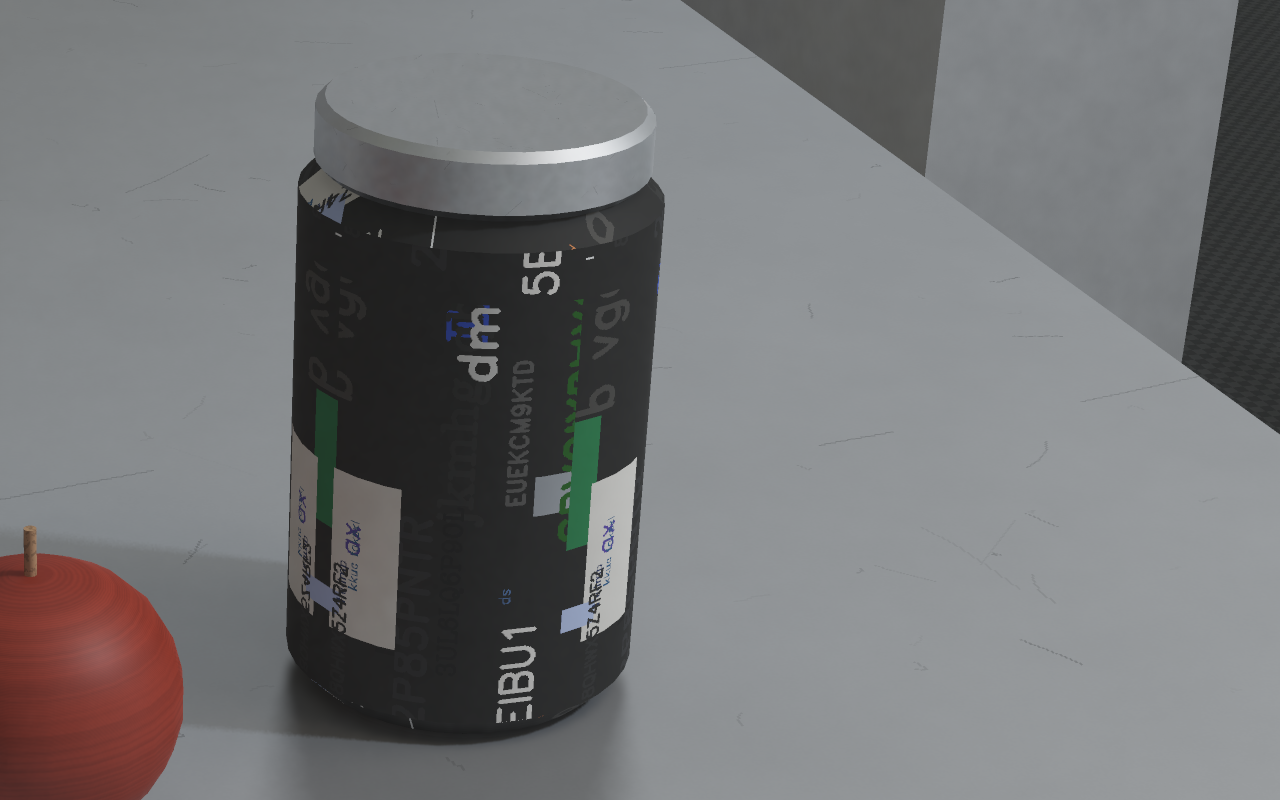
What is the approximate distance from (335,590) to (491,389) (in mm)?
64

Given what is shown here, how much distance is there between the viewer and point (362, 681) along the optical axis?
0.632 meters

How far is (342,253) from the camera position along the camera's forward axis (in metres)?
0.599

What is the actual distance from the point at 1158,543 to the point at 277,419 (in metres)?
0.240

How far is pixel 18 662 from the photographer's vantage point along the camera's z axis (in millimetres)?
556

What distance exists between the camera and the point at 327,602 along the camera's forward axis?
632 mm

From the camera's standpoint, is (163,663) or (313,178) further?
(313,178)

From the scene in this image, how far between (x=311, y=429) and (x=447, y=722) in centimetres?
7.1

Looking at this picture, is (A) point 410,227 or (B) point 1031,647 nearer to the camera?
(A) point 410,227

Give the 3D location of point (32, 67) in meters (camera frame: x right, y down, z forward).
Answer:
(-0.224, -0.123, 1.063)

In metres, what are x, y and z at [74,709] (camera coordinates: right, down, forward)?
(-0.109, 0.060, 0.557)

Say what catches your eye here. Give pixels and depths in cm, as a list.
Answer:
- jar [471, 388]: 59.9 cm

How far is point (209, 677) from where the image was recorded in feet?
2.145

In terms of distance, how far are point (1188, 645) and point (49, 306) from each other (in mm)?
353

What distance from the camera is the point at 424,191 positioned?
58.7 cm

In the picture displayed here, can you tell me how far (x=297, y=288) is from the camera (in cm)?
62.2

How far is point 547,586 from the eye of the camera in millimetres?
623

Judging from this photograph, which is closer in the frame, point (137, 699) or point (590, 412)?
point (137, 699)
